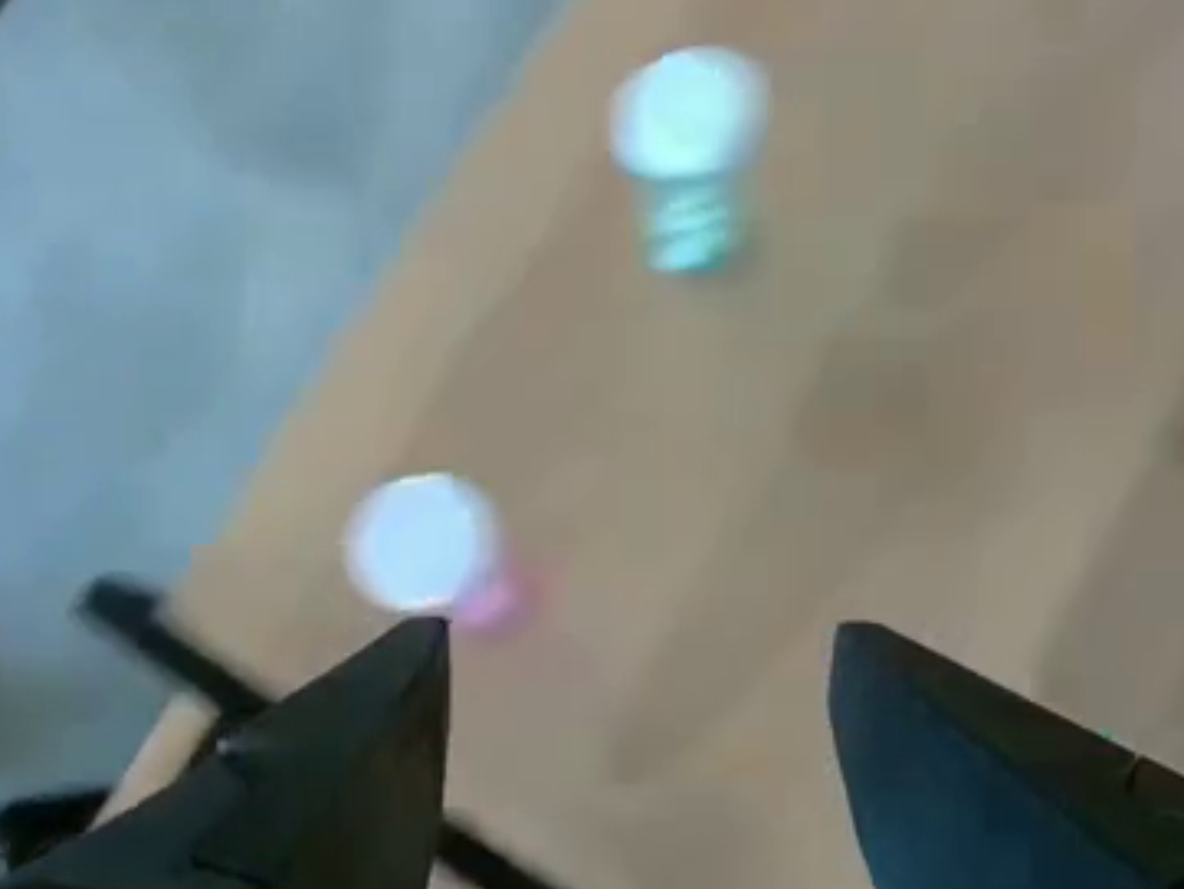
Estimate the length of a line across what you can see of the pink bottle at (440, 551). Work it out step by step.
True size ≈ 3.1 cm
Edge pixels: (346, 551), (503, 551)
Size in the image = 503 − 346 = 157 px
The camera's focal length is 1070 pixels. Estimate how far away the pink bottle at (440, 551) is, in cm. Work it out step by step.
Depth = focal length × true size / size in the image = 1070 × 3.1 / 157 = 21.1 cm
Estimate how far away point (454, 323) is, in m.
0.28
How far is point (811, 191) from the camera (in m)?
0.28
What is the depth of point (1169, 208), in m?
0.27
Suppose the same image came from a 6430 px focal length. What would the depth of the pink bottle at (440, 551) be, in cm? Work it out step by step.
Depth = focal length × true size / size in the image = 6430 × 3.1 / 157 = 127.0 cm
